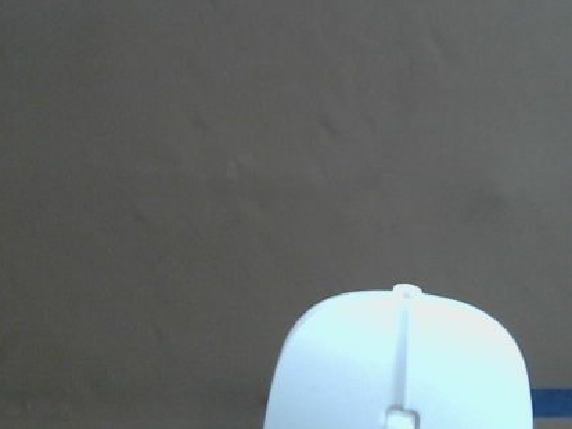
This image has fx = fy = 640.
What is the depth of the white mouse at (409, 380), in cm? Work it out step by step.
Real span ≈ 5.3 cm
Opposite edges: (273, 380), (528, 380)
Apparent span = 528 - 273 = 255 px
Distance = focal length × real span / apparent span = 640 × 5.3 / 255 = 13.3 cm
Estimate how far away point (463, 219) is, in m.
0.210
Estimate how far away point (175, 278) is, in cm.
21.0
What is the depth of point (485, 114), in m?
0.208
